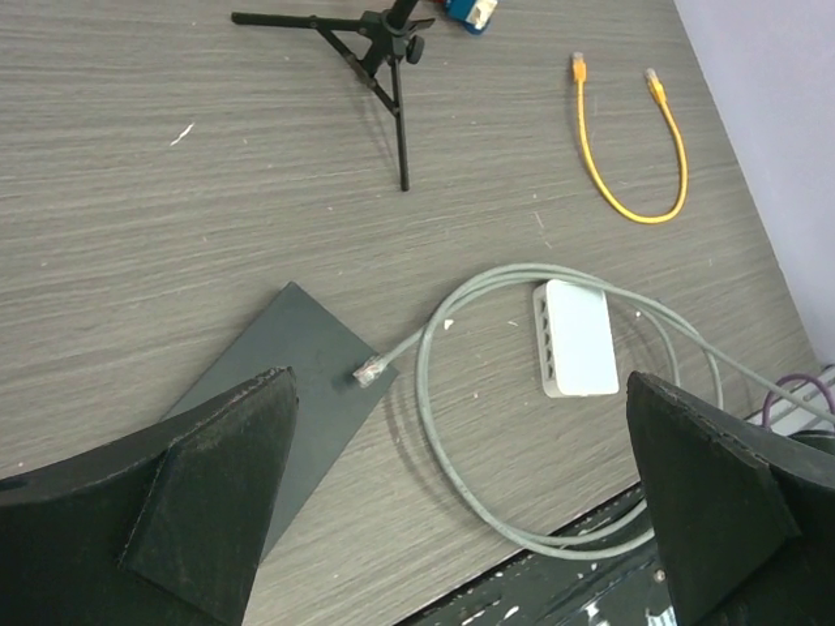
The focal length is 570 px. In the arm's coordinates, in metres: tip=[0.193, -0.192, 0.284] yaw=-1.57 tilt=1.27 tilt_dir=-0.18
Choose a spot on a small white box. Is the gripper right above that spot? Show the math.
Small white box: pixel (572, 307)
Spot straight below the gripper: (258, 465)
Gap right in the picture ≈ 0.247 m
Gap up in the picture ≈ 0.148 m
Picture right, in the arm's axes = (cos(yaw), sin(yaw)) = (cos(-1.57), sin(-1.57)) = (0.001, -1.000)
Picture up, in the arm's axes = (-sin(yaw), cos(yaw)) = (1.000, 0.001)
Move = gap right * picture right + gap up * picture up = 0.247 * (0.001, -1.000) + 0.148 * (1.000, 0.001) = (0.148, -0.247) m
New position = tip + move = (0.193, -0.192) + (0.148, -0.247) = (0.341, -0.439) m
Length of the move = sqrt(0.148^2 + (-0.247)^2) = 0.288 m
Lined up (within 0.02 m)? 0.288 >= 0.02, so no
